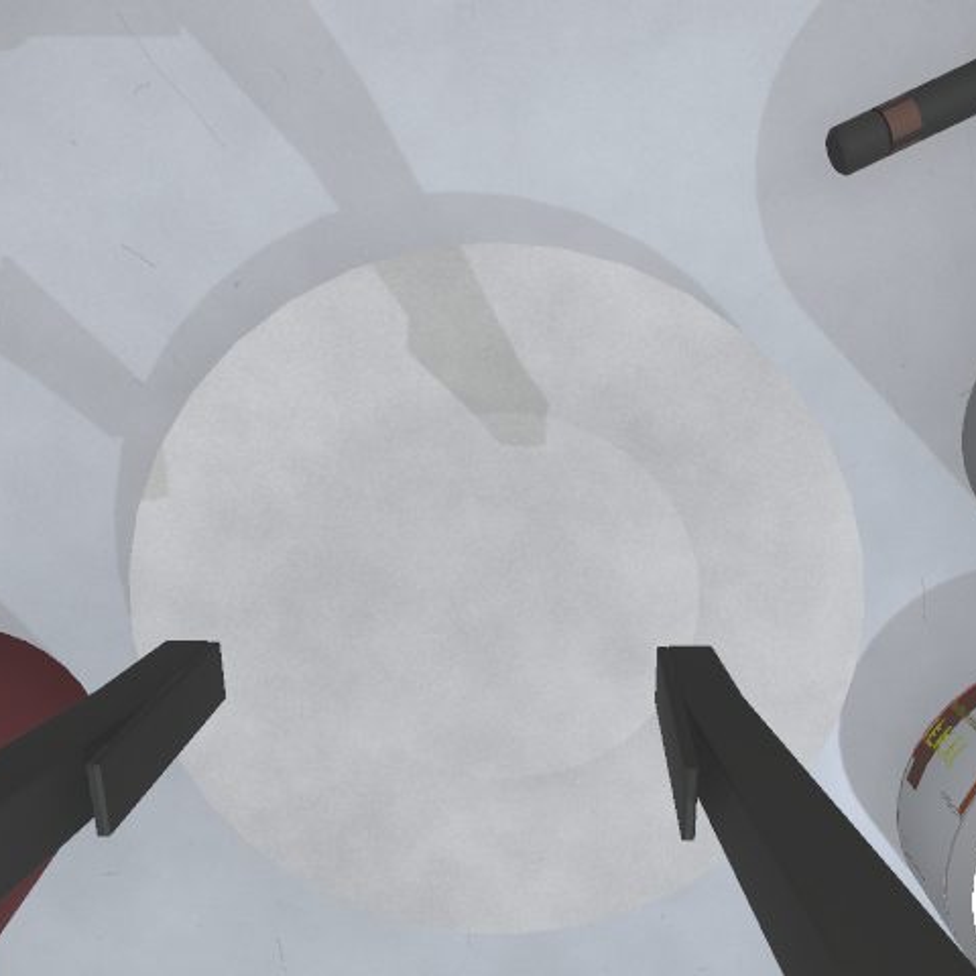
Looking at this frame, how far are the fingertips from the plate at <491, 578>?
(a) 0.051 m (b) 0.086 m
(a) 0.051 m
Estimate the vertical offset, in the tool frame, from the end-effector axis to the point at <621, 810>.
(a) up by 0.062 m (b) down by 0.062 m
(b) down by 0.062 m
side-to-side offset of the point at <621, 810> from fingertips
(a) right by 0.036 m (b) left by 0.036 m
(a) right by 0.036 m
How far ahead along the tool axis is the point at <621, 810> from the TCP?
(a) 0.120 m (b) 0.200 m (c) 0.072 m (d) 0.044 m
(d) 0.044 m
